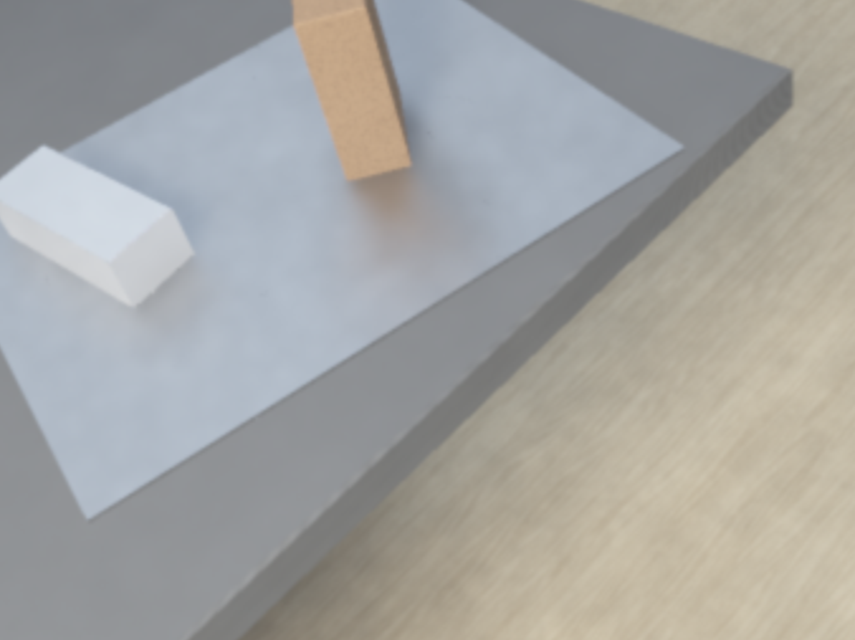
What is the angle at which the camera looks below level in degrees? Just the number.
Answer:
46
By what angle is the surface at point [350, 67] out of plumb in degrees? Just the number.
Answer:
0
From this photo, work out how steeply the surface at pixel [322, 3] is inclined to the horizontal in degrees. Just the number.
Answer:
1
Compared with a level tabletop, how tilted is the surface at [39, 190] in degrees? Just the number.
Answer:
0
